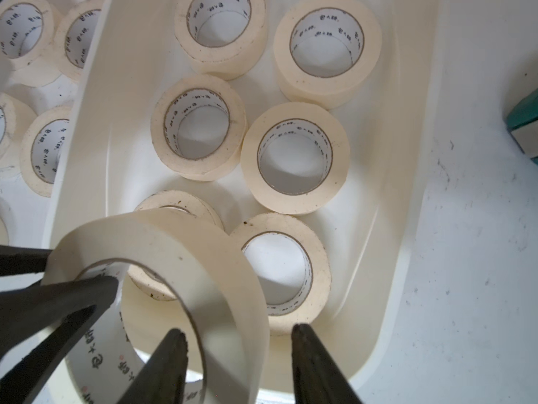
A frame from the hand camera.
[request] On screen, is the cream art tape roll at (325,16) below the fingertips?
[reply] No.
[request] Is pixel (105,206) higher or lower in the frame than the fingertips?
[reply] In the frame, pixel (105,206) appears higher than the fingertips.
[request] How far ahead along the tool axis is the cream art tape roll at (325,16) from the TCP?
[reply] 29.2 cm in the pointing direction.
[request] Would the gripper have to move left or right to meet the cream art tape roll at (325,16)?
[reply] Right, that's it.
